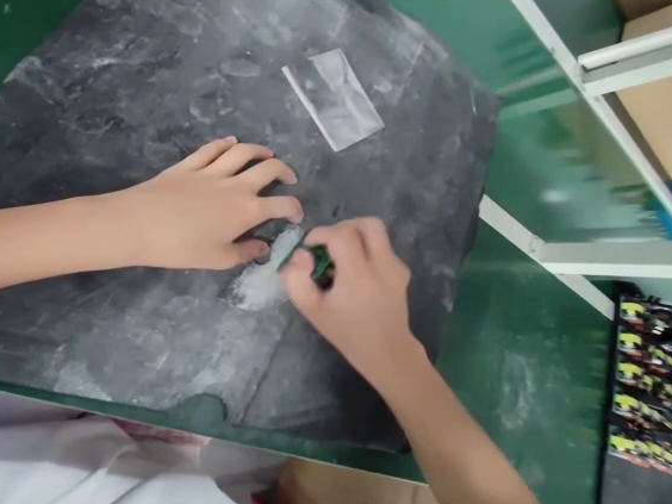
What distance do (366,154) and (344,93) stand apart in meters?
0.072

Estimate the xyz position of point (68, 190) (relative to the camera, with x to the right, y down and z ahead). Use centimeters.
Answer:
(-14.8, -4.5, 18.5)

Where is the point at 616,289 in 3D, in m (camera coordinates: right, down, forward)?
(0.449, 0.078, 0.808)

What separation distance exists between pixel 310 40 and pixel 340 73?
0.044 metres

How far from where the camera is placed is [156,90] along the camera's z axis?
22.1 centimetres

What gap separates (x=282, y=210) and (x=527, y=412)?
0.495 metres

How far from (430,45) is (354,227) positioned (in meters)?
0.357

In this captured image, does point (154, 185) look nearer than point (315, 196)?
Yes

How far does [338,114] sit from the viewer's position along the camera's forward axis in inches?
12.93

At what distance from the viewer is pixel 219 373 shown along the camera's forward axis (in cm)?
25.3

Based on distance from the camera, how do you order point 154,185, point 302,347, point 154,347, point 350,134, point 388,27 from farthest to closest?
point 388,27, point 350,134, point 302,347, point 154,347, point 154,185

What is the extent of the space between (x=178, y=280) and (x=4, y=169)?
0.129m

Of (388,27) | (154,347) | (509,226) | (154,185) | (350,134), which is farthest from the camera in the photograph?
(509,226)

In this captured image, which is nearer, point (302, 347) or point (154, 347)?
point (154, 347)

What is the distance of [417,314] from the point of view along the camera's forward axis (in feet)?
1.328

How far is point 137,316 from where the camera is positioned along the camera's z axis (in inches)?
8.42

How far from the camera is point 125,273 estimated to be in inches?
8.21

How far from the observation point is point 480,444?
31.9cm

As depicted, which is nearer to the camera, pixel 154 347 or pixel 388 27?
pixel 154 347

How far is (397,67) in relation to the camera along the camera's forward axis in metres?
0.402

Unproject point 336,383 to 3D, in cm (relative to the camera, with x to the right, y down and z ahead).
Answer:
(-0.3, 13.4, 32.4)

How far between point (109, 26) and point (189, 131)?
9.5 cm

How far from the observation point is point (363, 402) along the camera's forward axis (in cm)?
34.4
